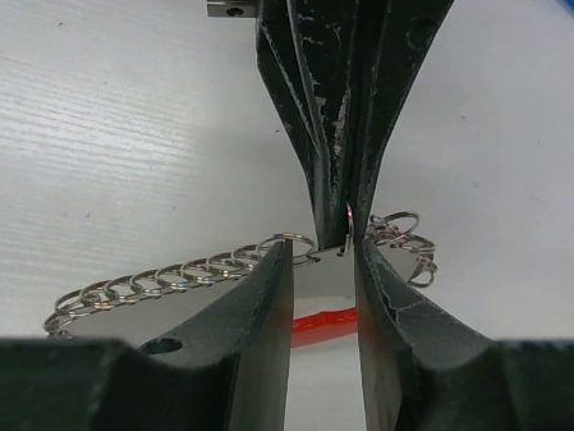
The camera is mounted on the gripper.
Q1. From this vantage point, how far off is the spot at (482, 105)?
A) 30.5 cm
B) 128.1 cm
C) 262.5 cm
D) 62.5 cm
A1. A

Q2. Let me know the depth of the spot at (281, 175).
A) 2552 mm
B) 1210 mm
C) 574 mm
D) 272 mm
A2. D

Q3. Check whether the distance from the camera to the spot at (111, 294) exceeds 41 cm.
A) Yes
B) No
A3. B

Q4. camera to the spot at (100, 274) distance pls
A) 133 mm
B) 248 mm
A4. B

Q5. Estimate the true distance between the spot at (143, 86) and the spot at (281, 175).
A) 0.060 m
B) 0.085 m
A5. B

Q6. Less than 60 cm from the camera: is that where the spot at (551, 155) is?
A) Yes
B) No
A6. A

